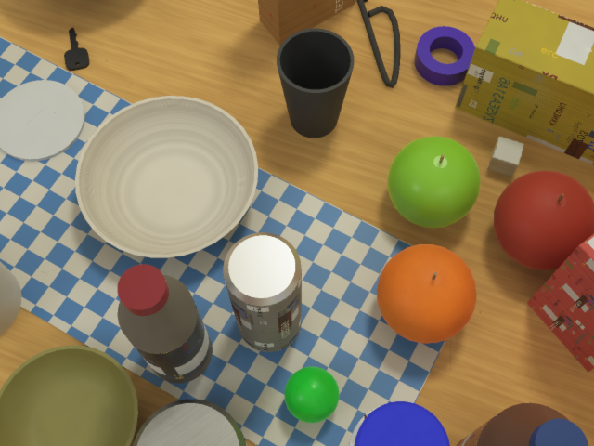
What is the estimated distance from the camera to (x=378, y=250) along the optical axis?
2.151 feet

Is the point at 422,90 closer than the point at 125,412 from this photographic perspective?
No

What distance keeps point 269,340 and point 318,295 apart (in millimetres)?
76

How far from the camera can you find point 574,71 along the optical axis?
617 millimetres

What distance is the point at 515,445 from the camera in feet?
1.468

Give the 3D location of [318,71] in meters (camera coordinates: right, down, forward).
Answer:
(0.020, -0.138, 0.684)

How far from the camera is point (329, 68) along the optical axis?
26.58 inches

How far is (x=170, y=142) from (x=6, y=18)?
0.751 ft

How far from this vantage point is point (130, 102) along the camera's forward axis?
2.355ft

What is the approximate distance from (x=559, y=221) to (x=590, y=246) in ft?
0.240

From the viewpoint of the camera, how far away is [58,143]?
0.696 metres

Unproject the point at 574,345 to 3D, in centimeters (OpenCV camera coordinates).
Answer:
(22.5, 9.9, 60.5)

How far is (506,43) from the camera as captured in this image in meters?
0.629

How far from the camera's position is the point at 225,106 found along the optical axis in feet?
2.354

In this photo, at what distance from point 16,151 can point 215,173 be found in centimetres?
18.4

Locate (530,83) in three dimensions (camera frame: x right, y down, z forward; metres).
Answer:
(0.198, -0.118, 0.634)

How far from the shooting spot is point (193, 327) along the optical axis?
52.4 cm

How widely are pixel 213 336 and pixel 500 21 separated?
0.360m

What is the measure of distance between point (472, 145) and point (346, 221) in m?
0.143
